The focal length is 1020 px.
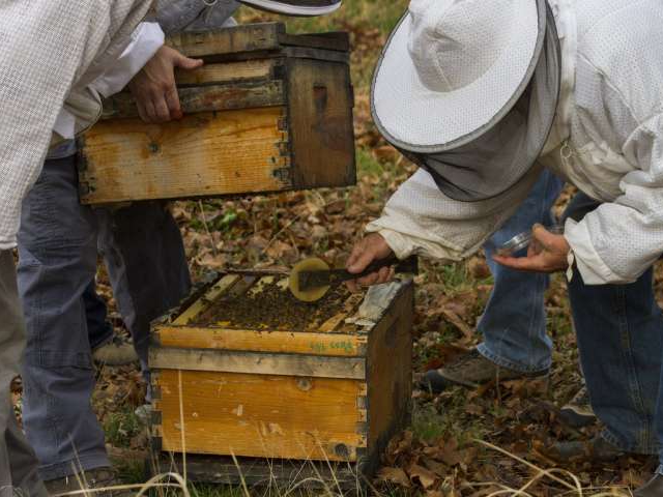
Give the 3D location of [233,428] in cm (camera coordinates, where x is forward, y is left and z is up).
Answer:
(320, 31, -56)

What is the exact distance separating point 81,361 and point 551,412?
1.79m

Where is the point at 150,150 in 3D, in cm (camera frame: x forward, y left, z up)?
(325, 57, 31)

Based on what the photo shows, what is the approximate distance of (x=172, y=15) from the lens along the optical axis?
342cm

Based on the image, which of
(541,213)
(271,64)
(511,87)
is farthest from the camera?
(541,213)

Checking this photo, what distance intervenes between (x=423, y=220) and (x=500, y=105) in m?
0.71

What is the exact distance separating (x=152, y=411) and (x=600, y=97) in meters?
1.68

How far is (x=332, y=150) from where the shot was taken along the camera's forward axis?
3.32 metres

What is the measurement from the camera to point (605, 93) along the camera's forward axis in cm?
267

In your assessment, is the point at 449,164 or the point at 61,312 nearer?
the point at 449,164

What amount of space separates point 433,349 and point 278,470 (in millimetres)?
1635

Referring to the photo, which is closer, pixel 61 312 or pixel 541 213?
pixel 61 312

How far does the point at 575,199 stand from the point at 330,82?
951mm

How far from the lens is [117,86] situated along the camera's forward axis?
9.93ft

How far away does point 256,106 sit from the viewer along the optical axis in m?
3.09

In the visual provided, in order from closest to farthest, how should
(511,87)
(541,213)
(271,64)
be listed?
(511,87)
(271,64)
(541,213)

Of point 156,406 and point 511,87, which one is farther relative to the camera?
point 156,406

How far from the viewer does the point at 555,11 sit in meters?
2.73

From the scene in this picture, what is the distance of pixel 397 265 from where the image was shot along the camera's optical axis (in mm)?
3325

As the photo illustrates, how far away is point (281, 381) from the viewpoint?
314 centimetres

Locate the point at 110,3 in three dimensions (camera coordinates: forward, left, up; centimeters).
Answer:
(253, 55, 61)

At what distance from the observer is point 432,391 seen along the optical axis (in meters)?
4.24

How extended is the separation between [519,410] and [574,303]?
722 millimetres
